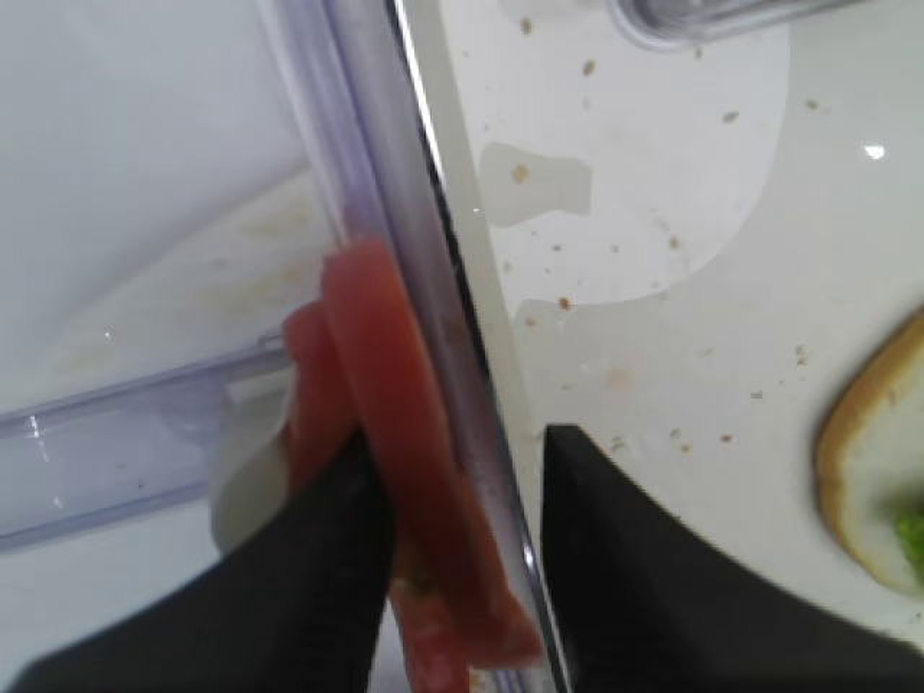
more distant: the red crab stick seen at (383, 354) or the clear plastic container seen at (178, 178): the clear plastic container
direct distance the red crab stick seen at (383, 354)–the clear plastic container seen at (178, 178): 74 mm
